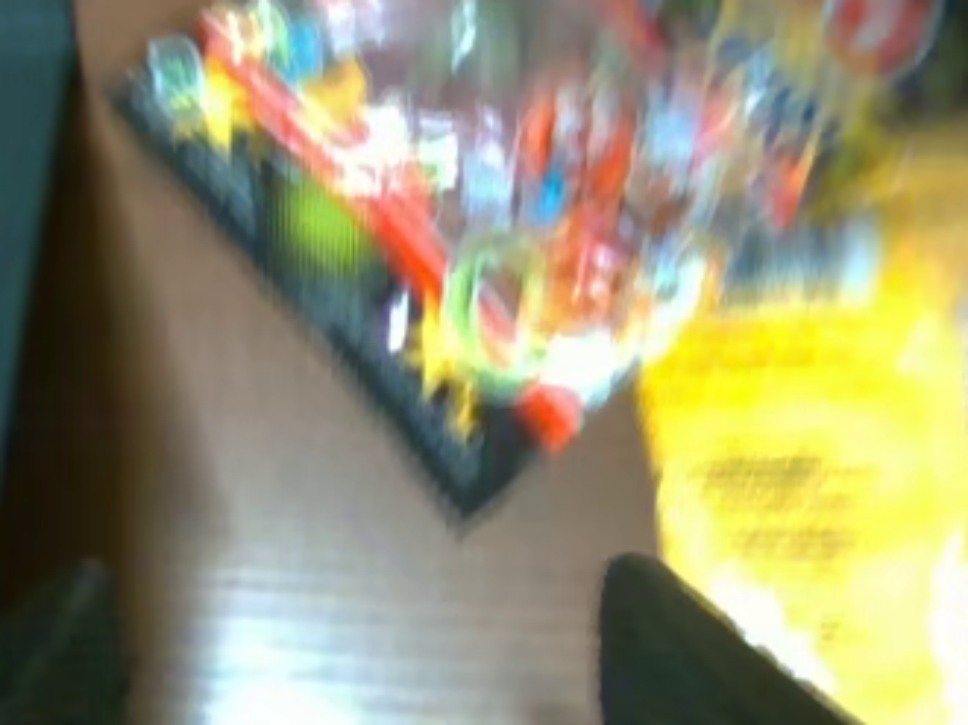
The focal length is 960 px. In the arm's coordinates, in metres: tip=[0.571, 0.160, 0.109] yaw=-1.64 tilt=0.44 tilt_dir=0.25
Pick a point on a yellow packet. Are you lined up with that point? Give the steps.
Yellow packet: pixel (934, 518)
Where the gripper would land: (416, 447)
Error right in the image ≈ 0.093 m
Error up in the image ≈ -0.008 m
Image right, in the arm's axes = (cos(yaw), sin(yaw)) = (cos(-1.64), sin(-1.64)) = (-0.069, -0.998)
Image up, in the arm's axes = (-sin(yaw), cos(yaw)) = (0.998, -0.069)
Move = error right × image right + error up × image up = 0.093 × (-0.069, -0.998) + (-0.008) × (0.998, -0.069) = (-0.014, -0.092) m
Target = tip + move = (0.571, 0.160) + (-0.014, -0.092) = (0.557, 0.068) m
Length of the move = √((-0.014)² + (-0.092)²) = 0.093 m
Lined up (within 0.02 m)? 0.093 ≥ 0.02, so no
